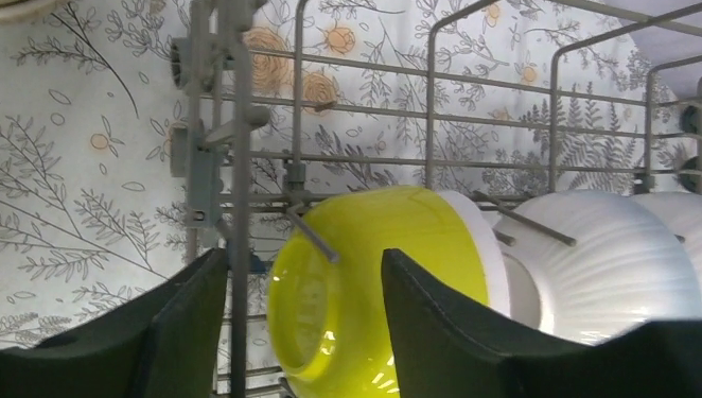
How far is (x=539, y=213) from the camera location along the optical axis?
0.802 ft

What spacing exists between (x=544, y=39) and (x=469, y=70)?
0.083 m

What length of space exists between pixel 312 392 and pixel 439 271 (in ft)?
0.216

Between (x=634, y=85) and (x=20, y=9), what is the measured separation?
0.469m

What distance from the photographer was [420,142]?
0.326 meters

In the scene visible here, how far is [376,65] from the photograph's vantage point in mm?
302

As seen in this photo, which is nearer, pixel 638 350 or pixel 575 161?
pixel 638 350

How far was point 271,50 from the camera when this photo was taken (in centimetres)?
26.9

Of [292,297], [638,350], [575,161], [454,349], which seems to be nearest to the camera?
[638,350]

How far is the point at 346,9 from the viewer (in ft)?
0.966

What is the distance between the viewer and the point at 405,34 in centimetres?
31.6

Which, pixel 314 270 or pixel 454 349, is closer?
pixel 454 349

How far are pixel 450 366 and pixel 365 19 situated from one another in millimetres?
265

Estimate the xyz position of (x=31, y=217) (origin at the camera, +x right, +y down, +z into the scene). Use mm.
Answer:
(-163, 9, 218)

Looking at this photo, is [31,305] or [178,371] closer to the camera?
[178,371]

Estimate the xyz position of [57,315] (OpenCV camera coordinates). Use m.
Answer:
(-0.153, 0.061, 0.225)

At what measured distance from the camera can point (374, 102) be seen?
307 mm

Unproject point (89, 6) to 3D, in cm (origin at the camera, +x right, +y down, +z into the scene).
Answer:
(-13.7, -10.1, 22.6)

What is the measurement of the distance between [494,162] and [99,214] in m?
0.272

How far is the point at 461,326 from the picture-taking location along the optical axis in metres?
0.084

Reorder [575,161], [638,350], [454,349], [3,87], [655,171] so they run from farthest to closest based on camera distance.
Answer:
[655,171], [575,161], [3,87], [454,349], [638,350]

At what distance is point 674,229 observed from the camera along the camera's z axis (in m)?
0.266

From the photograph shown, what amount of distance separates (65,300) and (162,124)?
107 mm
